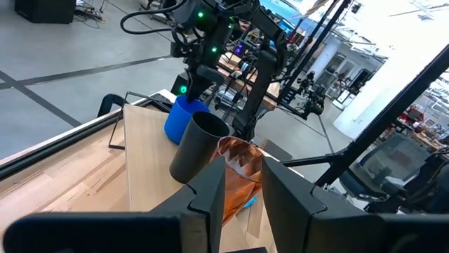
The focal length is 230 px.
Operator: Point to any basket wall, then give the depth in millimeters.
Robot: I don't see any basket wall in this image.
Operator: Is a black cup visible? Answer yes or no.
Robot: Yes
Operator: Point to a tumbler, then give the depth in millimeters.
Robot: (x=242, y=165), 347mm
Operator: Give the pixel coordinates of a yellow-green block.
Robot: I'd need a view that shows the yellow-green block, and this one doesn't.
